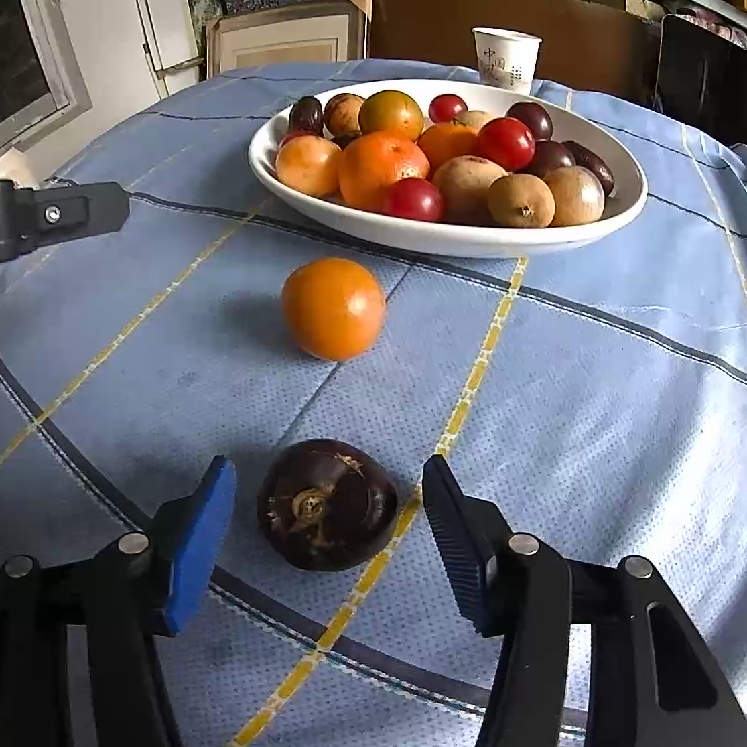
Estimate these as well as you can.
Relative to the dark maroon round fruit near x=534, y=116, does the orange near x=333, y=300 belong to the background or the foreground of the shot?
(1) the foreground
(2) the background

(1)

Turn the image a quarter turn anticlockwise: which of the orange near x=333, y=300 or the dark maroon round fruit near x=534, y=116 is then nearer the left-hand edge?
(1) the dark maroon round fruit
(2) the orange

(1)

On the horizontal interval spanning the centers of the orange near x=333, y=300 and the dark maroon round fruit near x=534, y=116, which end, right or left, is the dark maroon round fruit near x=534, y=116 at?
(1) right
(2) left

(1)

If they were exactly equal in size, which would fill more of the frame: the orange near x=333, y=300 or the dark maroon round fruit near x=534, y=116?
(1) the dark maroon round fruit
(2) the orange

(2)

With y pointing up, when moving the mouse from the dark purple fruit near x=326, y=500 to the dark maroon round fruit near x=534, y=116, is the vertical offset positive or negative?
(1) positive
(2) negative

(1)

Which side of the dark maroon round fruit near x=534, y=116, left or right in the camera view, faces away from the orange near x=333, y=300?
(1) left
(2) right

(2)

